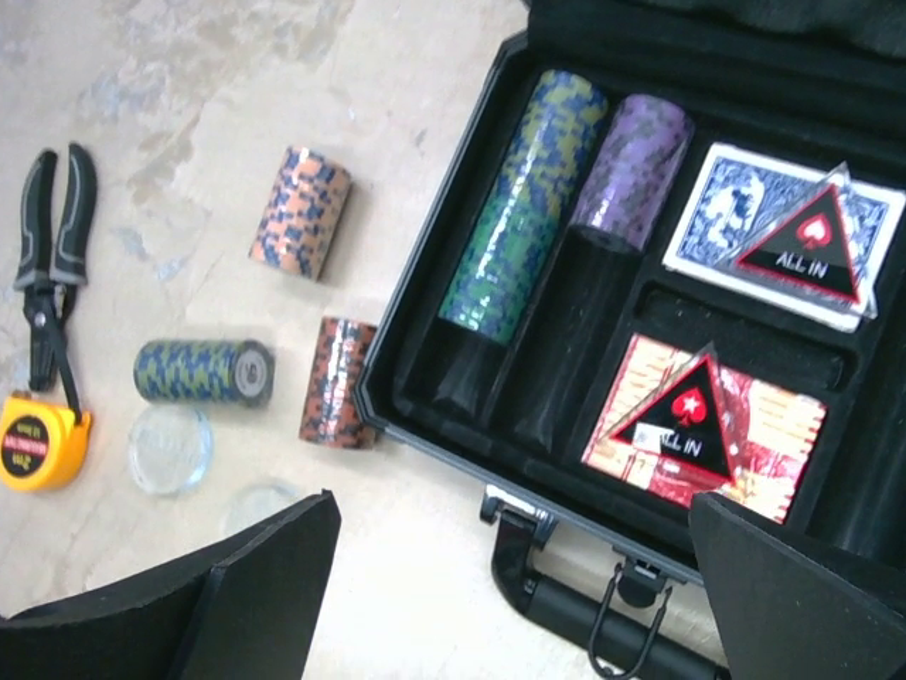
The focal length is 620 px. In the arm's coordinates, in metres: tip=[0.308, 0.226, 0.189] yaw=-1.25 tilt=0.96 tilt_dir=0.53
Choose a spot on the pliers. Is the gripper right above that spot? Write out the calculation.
Pliers: at (51, 276)
Where the gripper would land: (598, 487)
Offset right in the image ≈ -0.377 m
Offset up in the image ≈ 0.139 m
Image right, in the arm's axes = (cos(yaw), sin(yaw)) = (cos(-1.25), sin(-1.25)) = (0.315, -0.949)
Image up, in the arm's axes = (-sin(yaw), cos(yaw)) = (0.949, 0.315)
Move = offset right · image right + offset up · image up = -0.377 · (0.315, -0.949) + 0.139 · (0.949, 0.315) = (0.013, 0.402) m
New position = tip + move = (0.308, 0.226) + (0.013, 0.402) = (0.321, 0.628) m
Length of the move = √(0.013² + 0.402²) = 0.402 m
Lined up (within 0.02 m)? 0.402 ≥ 0.02, so no
